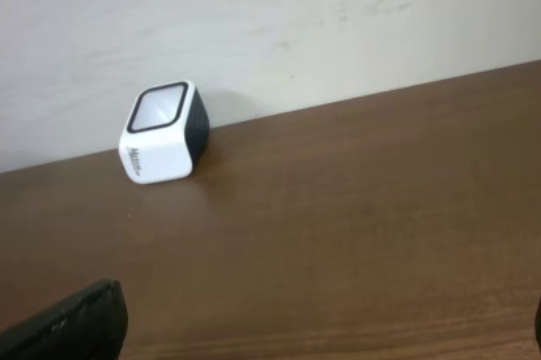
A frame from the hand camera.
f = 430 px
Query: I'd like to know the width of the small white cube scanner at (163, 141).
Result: 0.11 metres
